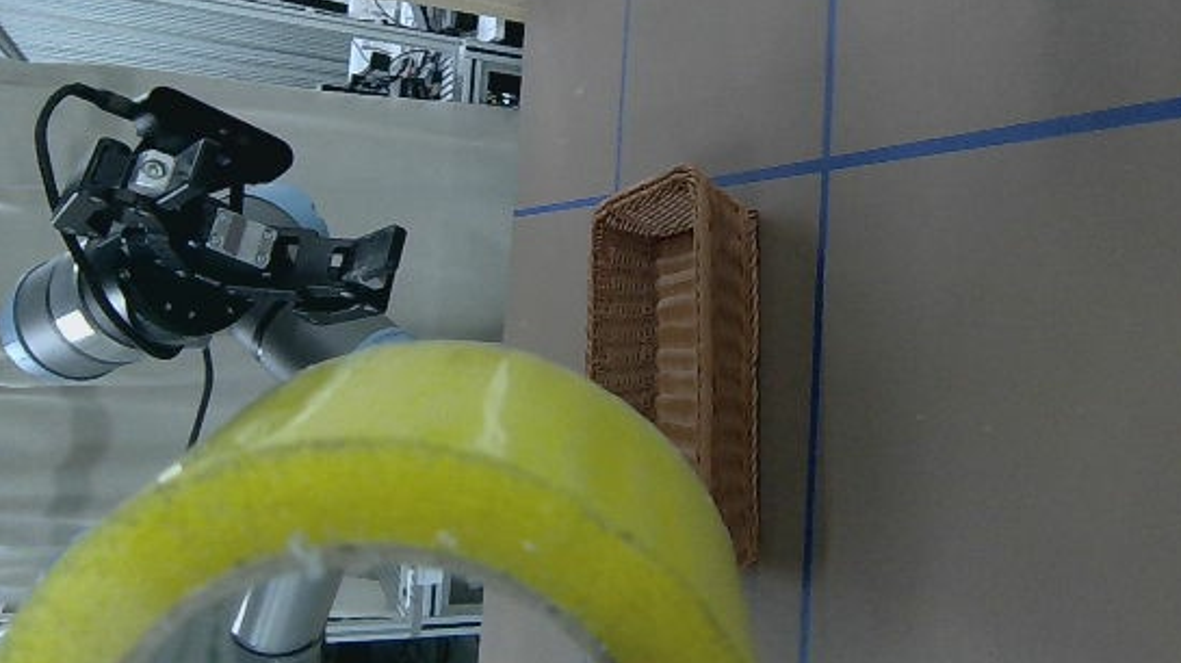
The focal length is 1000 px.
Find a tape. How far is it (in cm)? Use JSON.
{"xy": [479, 458], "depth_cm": 12.4}
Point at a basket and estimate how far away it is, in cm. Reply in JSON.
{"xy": [672, 278], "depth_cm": 92.9}
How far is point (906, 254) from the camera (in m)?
0.642
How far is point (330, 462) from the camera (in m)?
0.123
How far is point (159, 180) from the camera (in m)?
0.513
